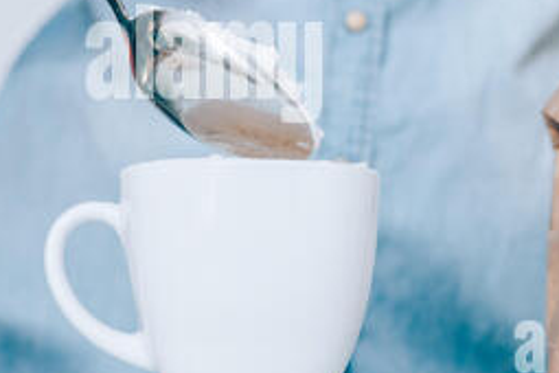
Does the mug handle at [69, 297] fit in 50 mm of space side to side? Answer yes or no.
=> yes
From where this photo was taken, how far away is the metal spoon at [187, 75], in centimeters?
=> The metal spoon at [187, 75] sits about 52.3 cm away.
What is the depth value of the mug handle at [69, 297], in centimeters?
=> 47.6 cm, roughly.
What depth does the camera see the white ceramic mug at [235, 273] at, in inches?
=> It's roughly 17.2 in from the lens.
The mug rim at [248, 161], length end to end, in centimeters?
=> 7.7 cm, roughly.
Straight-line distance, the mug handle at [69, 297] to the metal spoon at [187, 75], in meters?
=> approx 0.095 m
